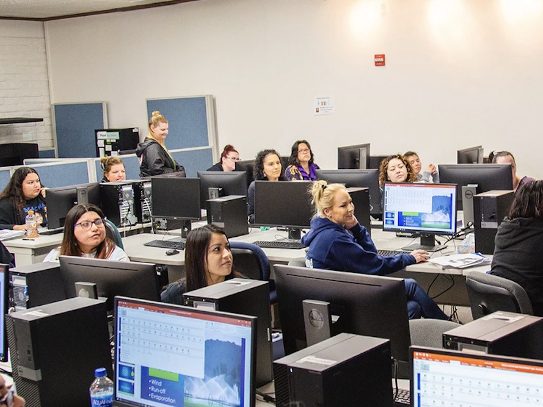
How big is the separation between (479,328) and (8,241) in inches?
160

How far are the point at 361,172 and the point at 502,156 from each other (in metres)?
1.21

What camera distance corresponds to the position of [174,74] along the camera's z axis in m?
9.41

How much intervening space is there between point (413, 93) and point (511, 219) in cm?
428

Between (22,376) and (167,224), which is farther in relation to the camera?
(167,224)

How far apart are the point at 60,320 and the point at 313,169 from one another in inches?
184

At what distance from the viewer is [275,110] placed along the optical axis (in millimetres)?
8602

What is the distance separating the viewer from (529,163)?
7016 millimetres

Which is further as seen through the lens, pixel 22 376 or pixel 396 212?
pixel 396 212

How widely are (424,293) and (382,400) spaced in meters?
1.97

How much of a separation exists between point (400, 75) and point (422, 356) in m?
6.08

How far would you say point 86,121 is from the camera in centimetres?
1029

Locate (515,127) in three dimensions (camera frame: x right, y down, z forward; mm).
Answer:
(2201, -684, 7074)

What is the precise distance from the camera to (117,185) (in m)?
5.59

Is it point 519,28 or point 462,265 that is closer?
point 462,265

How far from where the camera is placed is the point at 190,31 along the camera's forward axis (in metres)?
9.17

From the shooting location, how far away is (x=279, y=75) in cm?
850

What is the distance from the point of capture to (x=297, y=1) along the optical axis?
820 cm

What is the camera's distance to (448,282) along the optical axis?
15.8 feet

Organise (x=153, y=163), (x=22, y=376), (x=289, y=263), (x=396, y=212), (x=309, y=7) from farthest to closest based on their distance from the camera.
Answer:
(x=309, y=7)
(x=153, y=163)
(x=396, y=212)
(x=289, y=263)
(x=22, y=376)

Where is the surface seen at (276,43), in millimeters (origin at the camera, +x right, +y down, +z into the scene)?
(53, -1738, 8461)

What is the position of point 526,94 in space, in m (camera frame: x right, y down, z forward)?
(2.27, -0.97, 6.98)

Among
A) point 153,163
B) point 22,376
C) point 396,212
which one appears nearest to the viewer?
point 22,376
